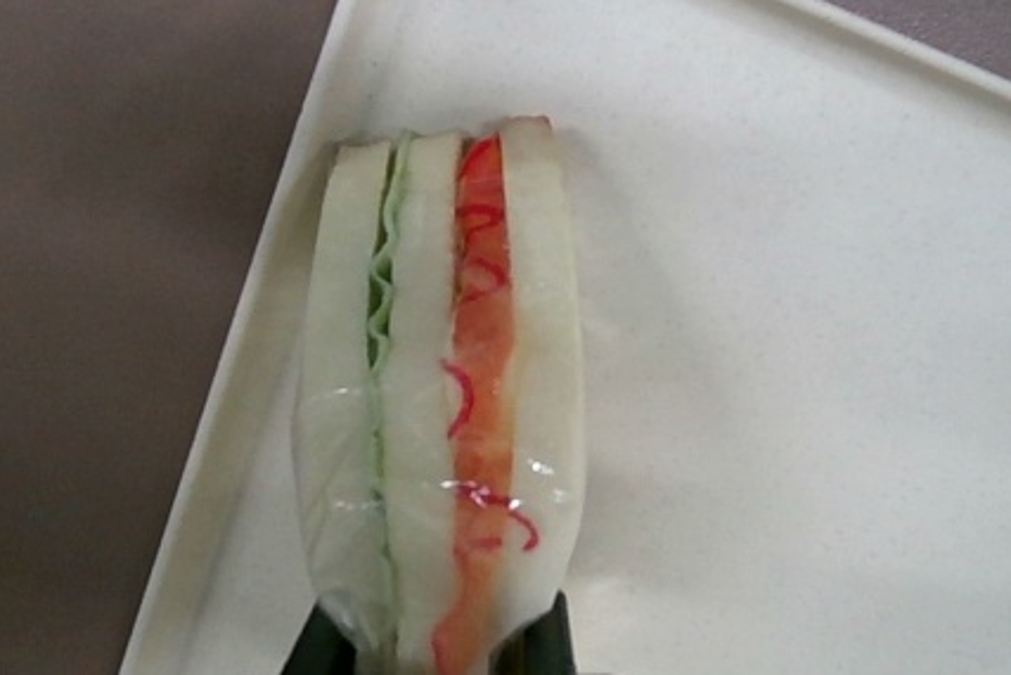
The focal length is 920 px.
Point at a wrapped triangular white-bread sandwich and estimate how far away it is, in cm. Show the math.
Location: (436, 408)
Endpoints: (294, 474), (586, 474)
Size in pixels = 586 - 294 = 292 px
Actual size ~ 4.5 cm
Distance from the camera = focal length * actual size / size in pixels = 920 * 4.5 / 292 = 14.2 cm
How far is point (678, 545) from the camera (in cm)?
22.0
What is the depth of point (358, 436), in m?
0.141
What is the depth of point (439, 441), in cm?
13.8
